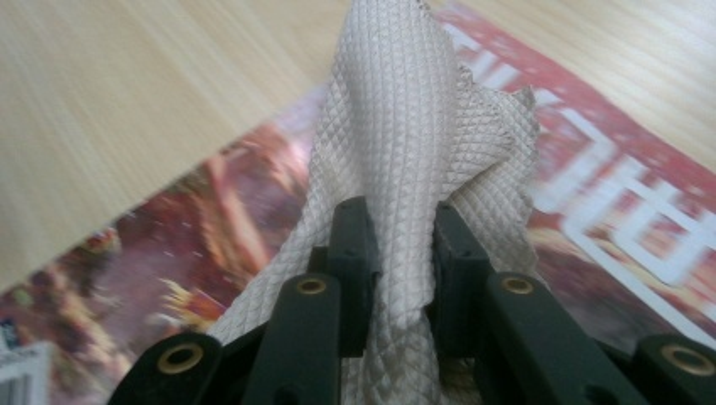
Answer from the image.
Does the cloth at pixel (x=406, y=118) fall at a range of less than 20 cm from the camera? Yes
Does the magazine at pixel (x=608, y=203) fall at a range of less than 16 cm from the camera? Yes
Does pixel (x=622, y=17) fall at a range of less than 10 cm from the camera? No
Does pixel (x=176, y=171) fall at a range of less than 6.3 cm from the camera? No
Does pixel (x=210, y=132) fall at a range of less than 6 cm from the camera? No
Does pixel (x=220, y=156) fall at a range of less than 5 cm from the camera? No
